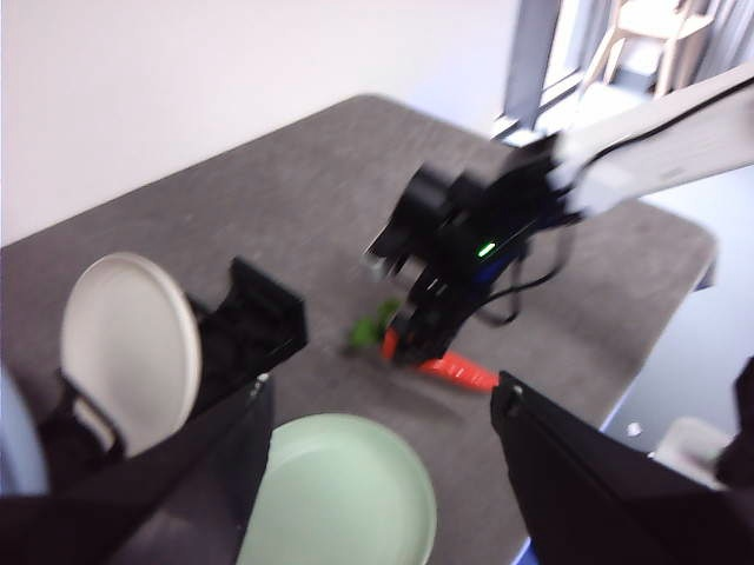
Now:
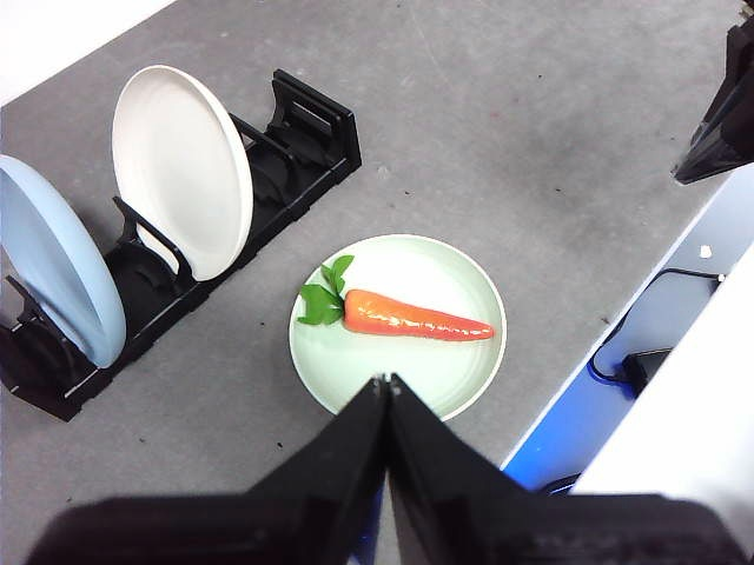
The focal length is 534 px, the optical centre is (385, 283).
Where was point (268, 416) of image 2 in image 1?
out of view
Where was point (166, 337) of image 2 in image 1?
hidden
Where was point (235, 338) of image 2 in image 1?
hidden
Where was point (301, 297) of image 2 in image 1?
hidden
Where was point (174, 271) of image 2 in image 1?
[107, 447]
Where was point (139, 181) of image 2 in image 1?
[86, 354]
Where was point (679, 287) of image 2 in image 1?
hidden
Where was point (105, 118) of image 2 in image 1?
[60, 286]
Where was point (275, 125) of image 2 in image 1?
[228, 304]
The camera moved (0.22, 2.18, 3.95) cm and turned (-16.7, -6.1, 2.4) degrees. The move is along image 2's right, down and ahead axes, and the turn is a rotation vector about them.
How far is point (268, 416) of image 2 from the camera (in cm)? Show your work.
Match in image 1: out of view, so can't triangulate
Depth ≈ 48.6 cm
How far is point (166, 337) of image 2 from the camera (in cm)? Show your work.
Match in image 1: hidden, so can't triangulate
Depth ≈ 53.4 cm
